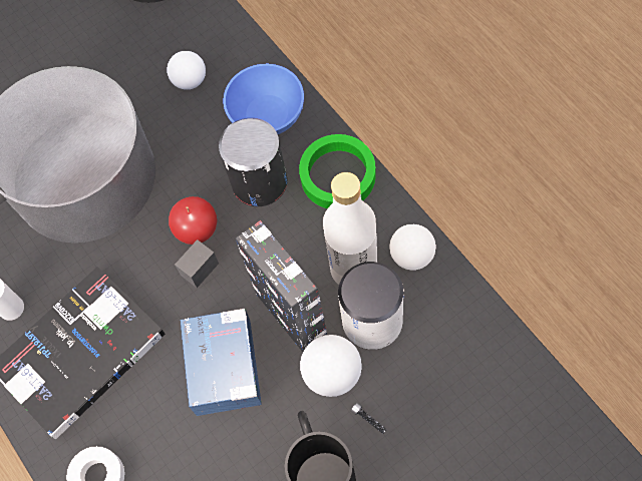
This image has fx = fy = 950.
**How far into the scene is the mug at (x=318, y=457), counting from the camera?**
roughly 43.3 in

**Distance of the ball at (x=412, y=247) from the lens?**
roughly 45.0 in

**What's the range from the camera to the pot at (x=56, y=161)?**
roughly 50.5 in

